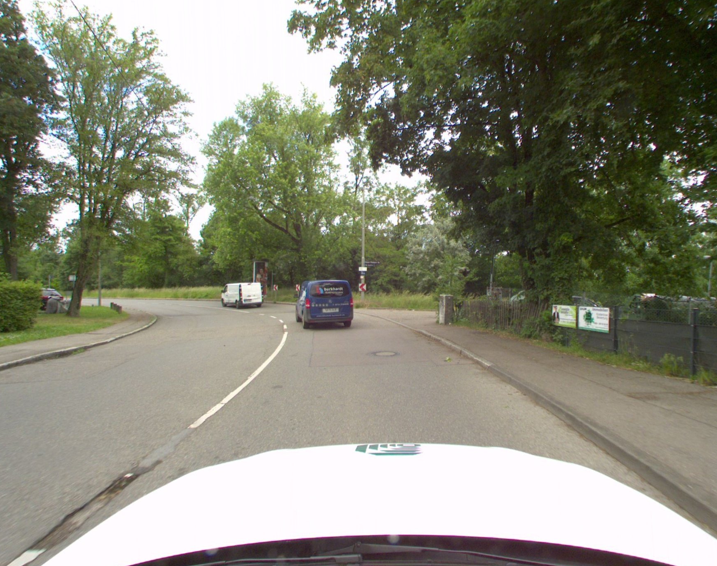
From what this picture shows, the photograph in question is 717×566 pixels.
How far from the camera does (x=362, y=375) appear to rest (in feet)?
22.6

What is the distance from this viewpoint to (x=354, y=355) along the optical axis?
8982 mm

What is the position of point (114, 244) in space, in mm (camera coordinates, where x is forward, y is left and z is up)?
(25266, 14664, 2285)

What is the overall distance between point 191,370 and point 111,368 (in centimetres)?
202

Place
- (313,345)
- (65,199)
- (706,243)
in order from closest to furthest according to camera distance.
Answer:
(706,243)
(313,345)
(65,199)

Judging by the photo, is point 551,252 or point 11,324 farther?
point 11,324

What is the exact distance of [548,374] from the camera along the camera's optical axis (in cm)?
581

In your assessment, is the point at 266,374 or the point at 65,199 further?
the point at 65,199

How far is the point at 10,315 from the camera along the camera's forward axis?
14251 mm

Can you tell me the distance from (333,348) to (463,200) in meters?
6.48

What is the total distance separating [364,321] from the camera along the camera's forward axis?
56.7 ft

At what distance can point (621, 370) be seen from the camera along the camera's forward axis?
6.11 meters

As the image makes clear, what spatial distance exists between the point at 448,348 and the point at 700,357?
483cm

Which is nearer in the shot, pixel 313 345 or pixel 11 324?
pixel 313 345

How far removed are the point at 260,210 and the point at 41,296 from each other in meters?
22.8

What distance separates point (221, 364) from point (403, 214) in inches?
1657

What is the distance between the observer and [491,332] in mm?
11179

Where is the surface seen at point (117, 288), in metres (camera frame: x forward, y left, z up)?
(65.58, 37.75, -0.91)

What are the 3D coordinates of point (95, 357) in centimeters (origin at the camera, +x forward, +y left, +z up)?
(1038, 653, -184)

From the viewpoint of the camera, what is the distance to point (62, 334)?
1449 centimetres

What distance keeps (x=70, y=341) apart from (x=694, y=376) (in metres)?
15.7

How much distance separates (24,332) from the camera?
14.4 m

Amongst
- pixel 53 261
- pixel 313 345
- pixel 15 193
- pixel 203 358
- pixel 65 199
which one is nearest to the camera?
pixel 203 358
